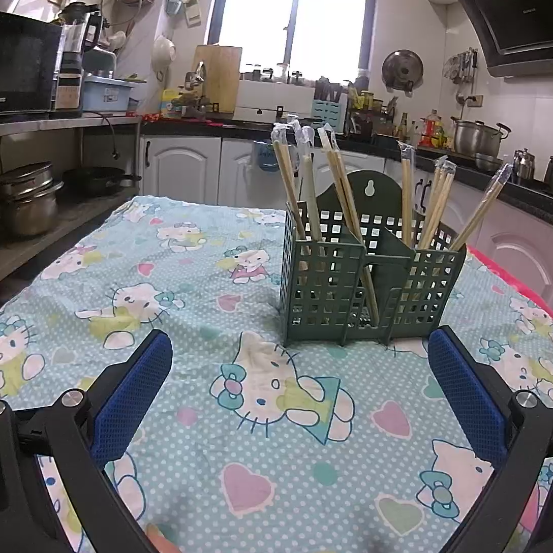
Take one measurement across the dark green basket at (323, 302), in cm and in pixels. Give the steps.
Physical span ≈ 17.4 cm
Opposite edges: (371, 171), (374, 340)
Span in pixels = sqrt((374 - 371)^2 + (340 - 171)^2) = 169 px
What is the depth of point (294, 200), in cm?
27.2
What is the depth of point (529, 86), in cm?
103.5
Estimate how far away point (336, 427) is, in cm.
20.1
